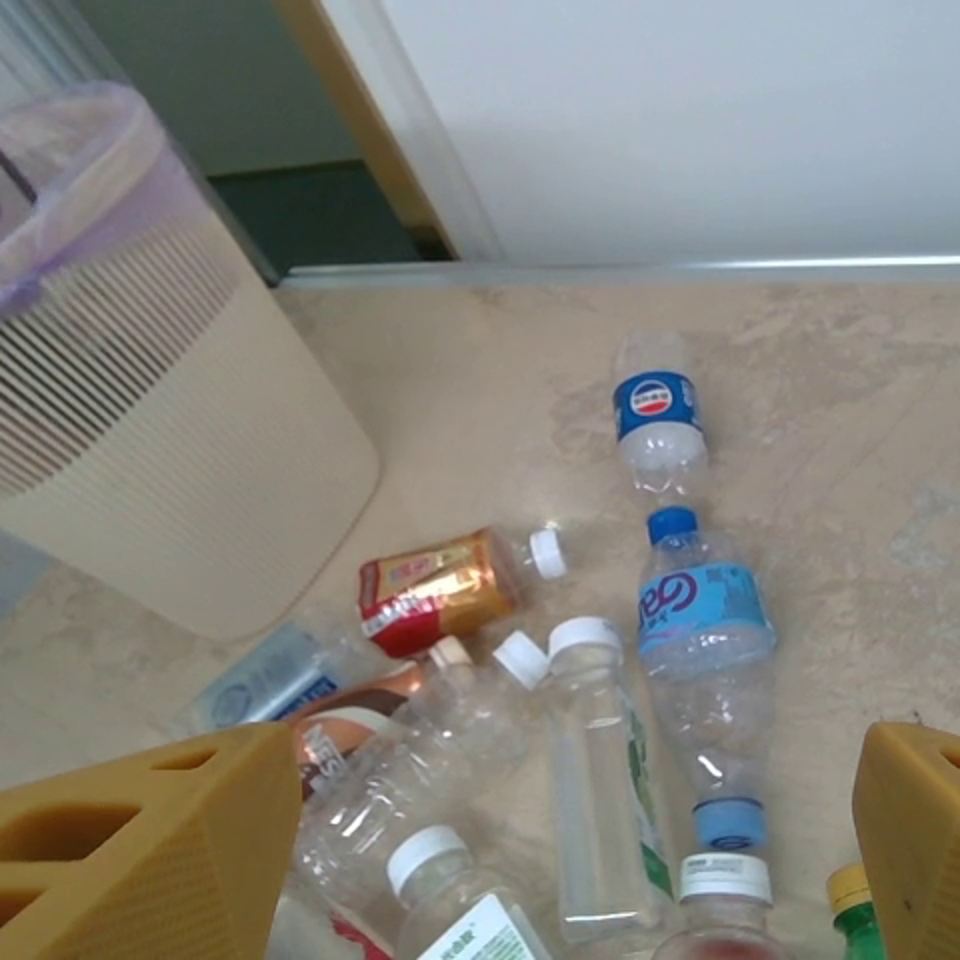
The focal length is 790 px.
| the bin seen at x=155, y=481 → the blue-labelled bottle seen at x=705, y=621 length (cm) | 33.5 |
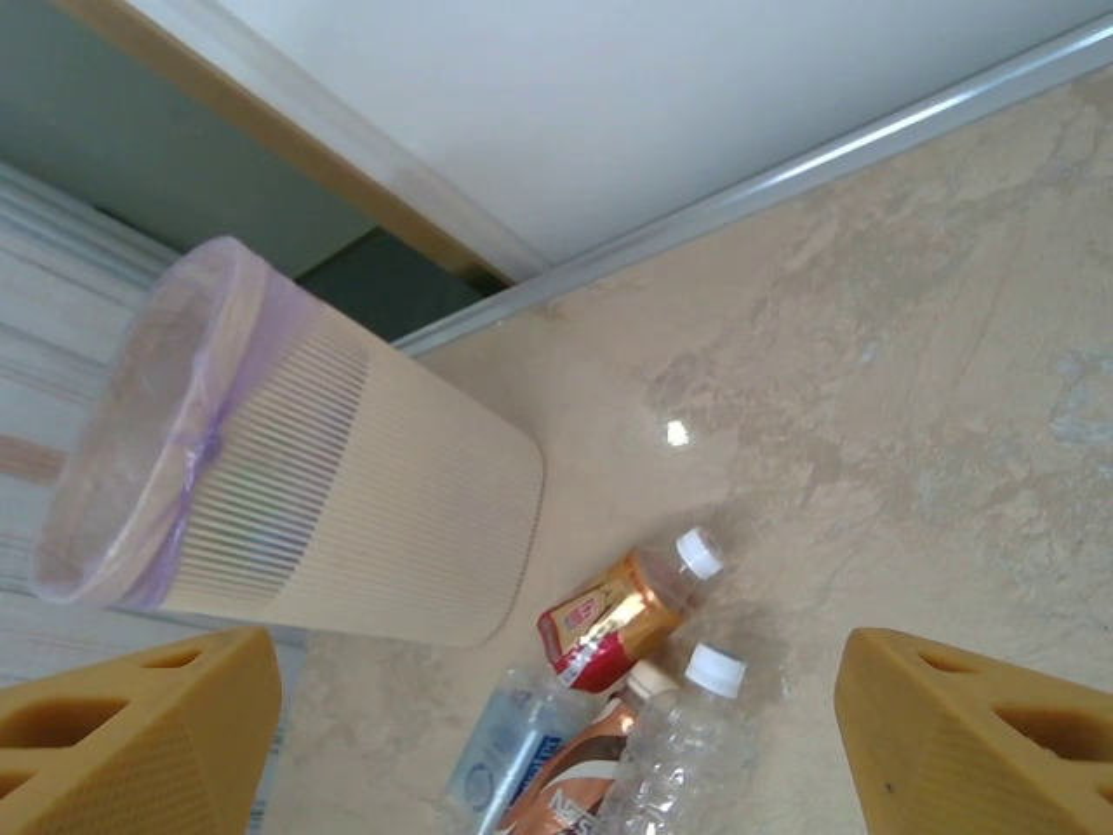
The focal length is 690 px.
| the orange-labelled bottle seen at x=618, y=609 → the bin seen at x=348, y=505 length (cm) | 18.7 |
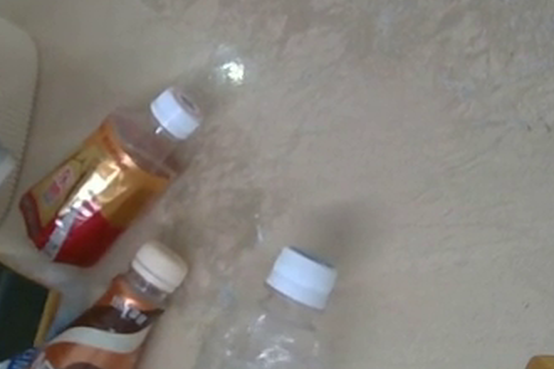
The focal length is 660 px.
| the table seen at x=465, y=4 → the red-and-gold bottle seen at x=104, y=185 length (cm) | 22.9 |
